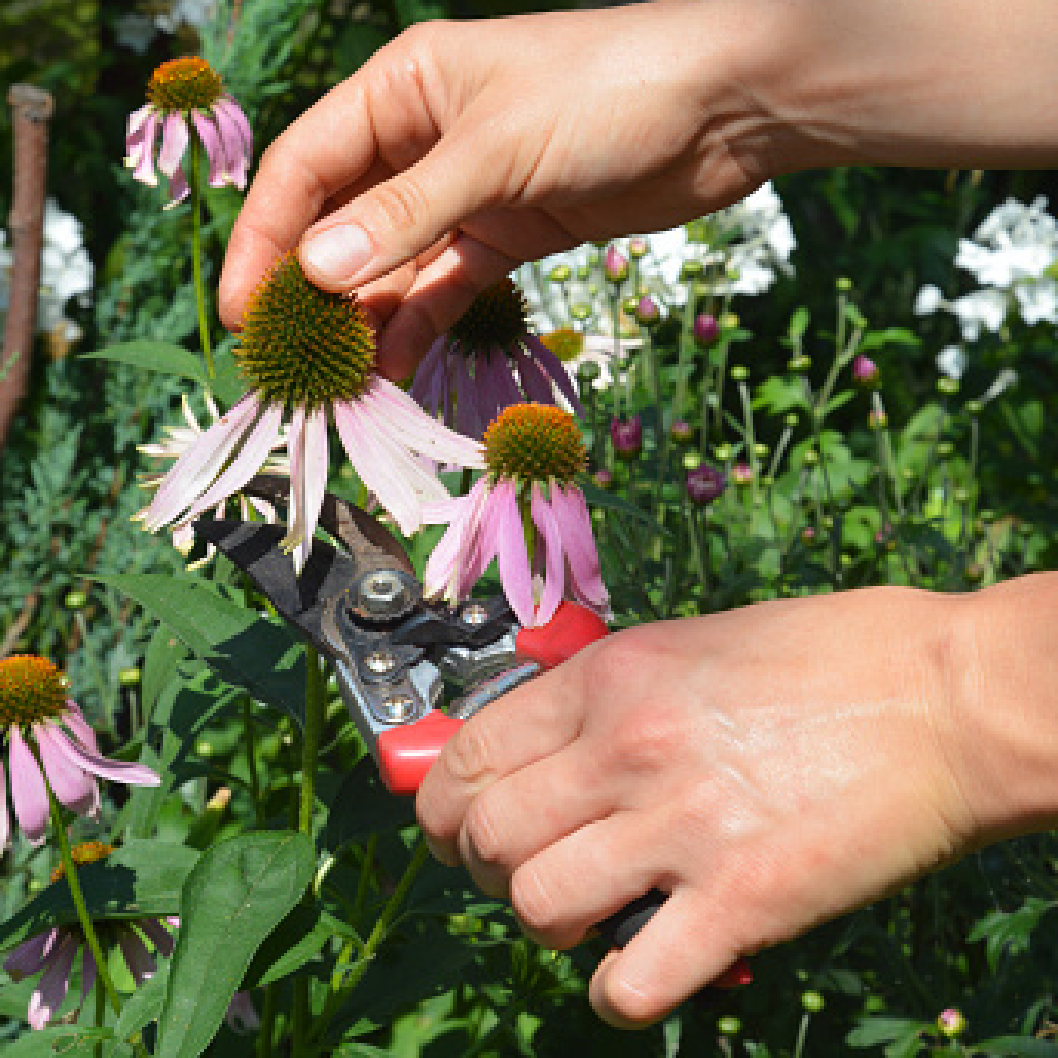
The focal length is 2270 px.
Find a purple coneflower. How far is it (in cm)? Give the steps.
Location: (313, 393)
Edge pixels: (180, 458), (476, 442)
Apparent span = √((476 - 180)² + (458 - 442)²) = 296 px
Real span ≈ 8.0 cm
Depth = focal length · real span / apparent span = 2270 · 8.0 / 296 = 61.4 cm
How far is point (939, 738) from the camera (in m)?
0.56
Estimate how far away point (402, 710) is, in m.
0.61
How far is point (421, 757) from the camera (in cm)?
59.6
